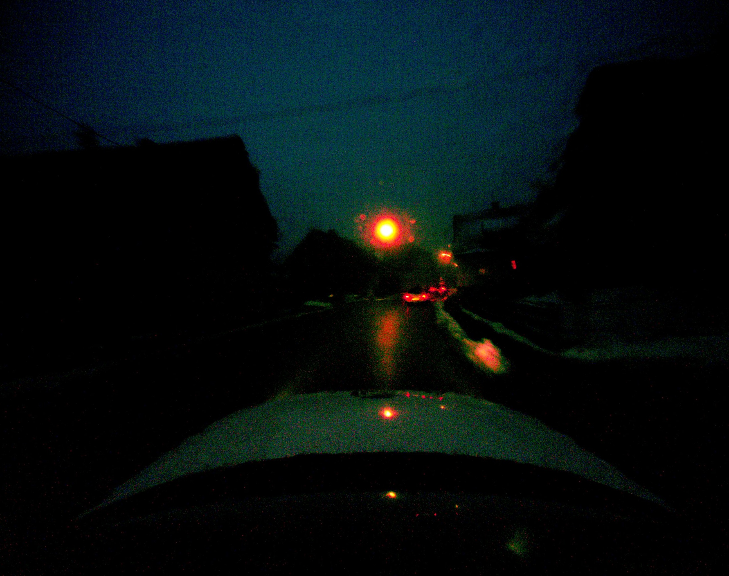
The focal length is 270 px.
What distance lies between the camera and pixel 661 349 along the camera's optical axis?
485 cm

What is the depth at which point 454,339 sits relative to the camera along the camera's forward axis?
726 centimetres

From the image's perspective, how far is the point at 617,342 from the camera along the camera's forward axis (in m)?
5.00

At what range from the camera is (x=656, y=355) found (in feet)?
15.7

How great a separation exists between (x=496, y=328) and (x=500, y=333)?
2.30 feet

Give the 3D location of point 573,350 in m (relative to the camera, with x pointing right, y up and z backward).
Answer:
(3.85, -1.18, -5.14)

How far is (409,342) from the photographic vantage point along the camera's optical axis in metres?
7.56

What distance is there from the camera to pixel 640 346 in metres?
4.92

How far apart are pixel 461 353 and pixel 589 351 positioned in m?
2.25

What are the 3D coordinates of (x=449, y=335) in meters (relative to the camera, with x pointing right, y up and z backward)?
(2.33, -1.40, -7.94)

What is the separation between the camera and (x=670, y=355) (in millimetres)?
4765

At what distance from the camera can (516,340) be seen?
6.94 meters

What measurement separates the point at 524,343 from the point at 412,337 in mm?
2979

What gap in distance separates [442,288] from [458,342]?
87.7ft

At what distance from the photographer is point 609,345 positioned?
16.3 feet

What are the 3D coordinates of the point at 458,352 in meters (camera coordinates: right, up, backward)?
(2.00, -1.47, -6.12)
